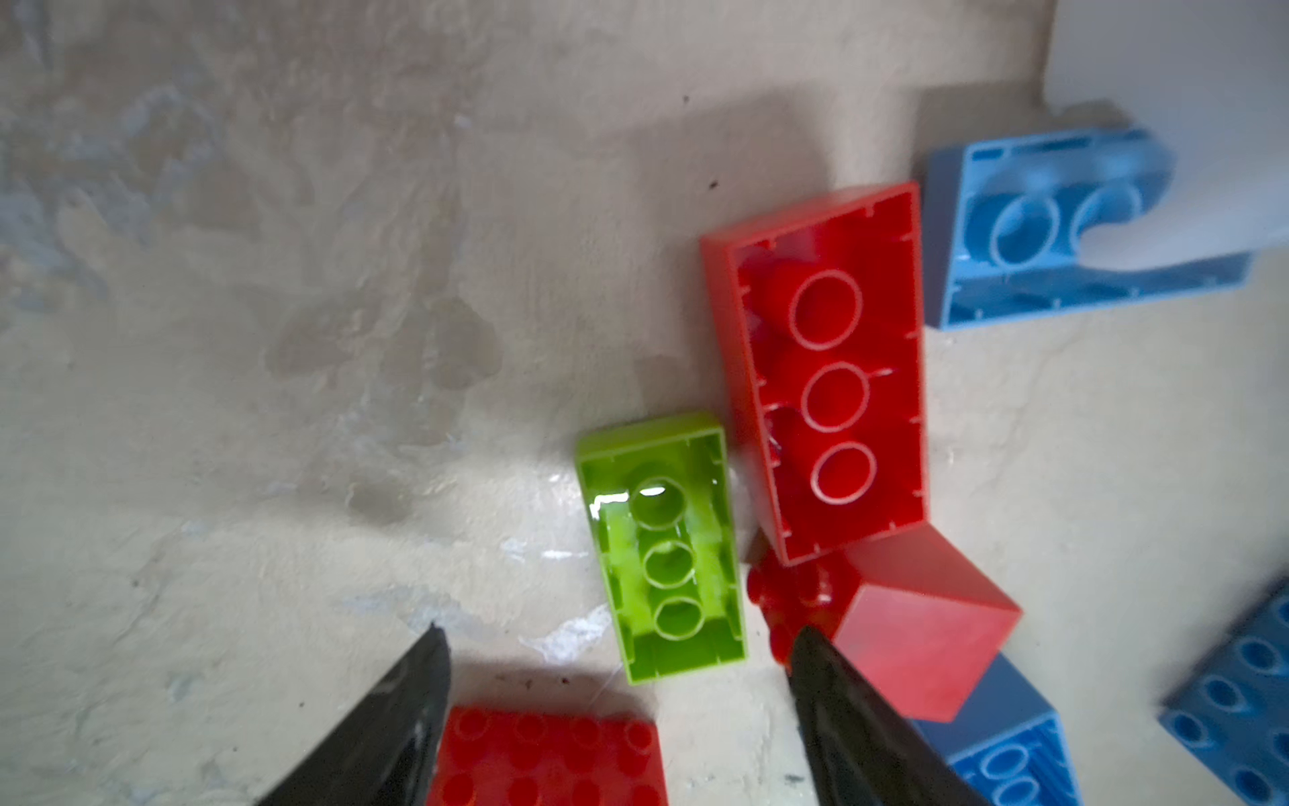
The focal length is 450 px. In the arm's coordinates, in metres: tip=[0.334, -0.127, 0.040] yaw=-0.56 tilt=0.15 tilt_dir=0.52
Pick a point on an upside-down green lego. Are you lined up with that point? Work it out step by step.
Upside-down green lego: pixel (663, 545)
Where the gripper would land: (610, 594)
Offset right in the picture ≈ 0.013 m
Offset up in the picture ≈ 0.014 m
Picture right, in the arm's axes = (cos(yaw), sin(yaw)) = (cos(-0.56), sin(-0.56)) = (0.847, -0.531)
Picture up, in the arm's axes = (-sin(yaw), cos(yaw)) = (0.531, 0.847)
Move = offset right × picture right + offset up × picture up = 0.013 × (0.847, -0.531) + 0.014 × (0.531, 0.847) = (0.018, 0.005) m
Target = tip + move = (0.334, -0.127) + (0.018, 0.005) = (0.352, -0.122) m
Length of the move = √(0.018² + 0.005²) = 0.019 m
Lined up (within 0.02 m)? 0.019 < 0.02, so yes
